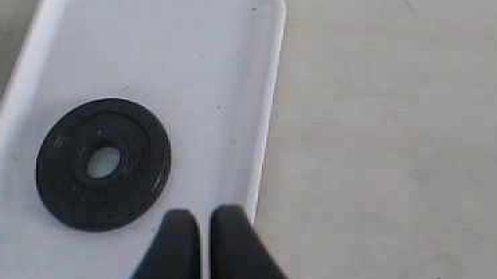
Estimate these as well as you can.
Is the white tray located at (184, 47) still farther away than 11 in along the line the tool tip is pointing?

yes

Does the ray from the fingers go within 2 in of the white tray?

no

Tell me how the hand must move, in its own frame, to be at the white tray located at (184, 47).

0.3 in left, 3.1 in down and 14.3 in forward

